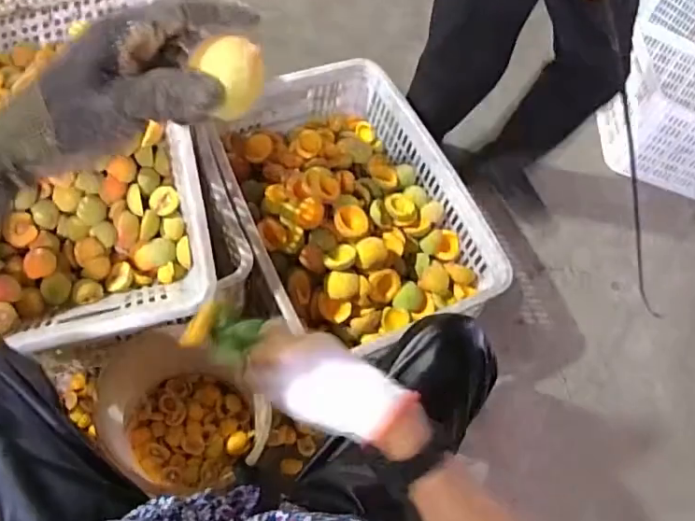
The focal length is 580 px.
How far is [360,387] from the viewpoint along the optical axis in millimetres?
433

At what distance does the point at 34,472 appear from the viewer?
51.4cm

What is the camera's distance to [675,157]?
146.8 cm

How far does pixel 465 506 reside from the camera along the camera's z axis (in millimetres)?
412

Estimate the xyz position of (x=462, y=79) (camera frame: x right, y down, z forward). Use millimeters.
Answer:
(220, -334, 1021)

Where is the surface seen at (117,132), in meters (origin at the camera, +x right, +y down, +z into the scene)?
(-0.112, -0.062, 0.260)

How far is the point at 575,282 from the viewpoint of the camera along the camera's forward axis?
130.9 centimetres

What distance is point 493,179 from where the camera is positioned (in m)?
1.358

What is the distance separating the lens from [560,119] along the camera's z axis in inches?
46.41

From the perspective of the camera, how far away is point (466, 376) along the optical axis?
627 millimetres

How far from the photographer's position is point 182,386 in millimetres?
984
